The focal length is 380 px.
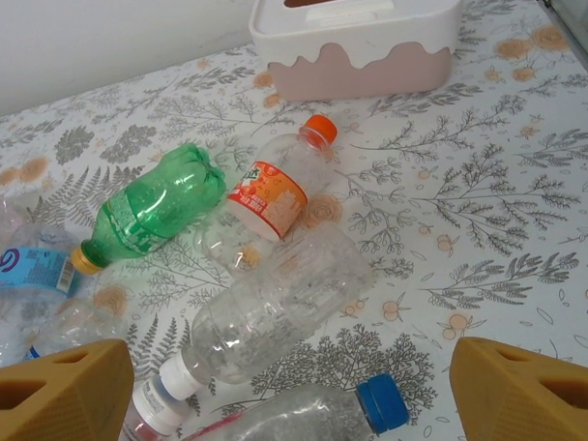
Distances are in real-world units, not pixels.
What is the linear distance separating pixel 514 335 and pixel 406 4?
0.27 meters

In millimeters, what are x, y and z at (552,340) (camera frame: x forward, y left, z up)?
(251, -170, -79)

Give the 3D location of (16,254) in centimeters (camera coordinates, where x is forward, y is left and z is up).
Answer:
(33.8, 25.1, -3.1)

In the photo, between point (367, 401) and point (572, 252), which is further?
point (572, 252)

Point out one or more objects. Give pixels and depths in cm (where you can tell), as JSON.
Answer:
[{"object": "orange-labelled bottle", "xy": [269, 195], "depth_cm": 29.5}, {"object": "blue-capped bottle", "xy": [298, 423], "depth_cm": 22.3}, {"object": "clear white-capped bottle", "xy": [269, 316]}, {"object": "green bottle", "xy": [143, 210], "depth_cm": 32.5}]

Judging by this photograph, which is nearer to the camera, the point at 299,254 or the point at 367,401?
the point at 367,401

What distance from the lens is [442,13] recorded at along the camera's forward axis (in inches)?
11.99

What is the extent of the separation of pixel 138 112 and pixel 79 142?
0.09m

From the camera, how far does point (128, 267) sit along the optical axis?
0.37 meters

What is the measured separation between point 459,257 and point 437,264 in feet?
0.06

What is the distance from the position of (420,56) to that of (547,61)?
132 mm

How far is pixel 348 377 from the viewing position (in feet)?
0.89

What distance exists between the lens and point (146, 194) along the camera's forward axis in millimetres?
326

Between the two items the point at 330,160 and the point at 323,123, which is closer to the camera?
the point at 323,123

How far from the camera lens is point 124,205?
0.33m

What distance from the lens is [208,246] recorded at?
13.90 inches

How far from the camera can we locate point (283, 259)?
261mm

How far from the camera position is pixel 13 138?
1.727ft
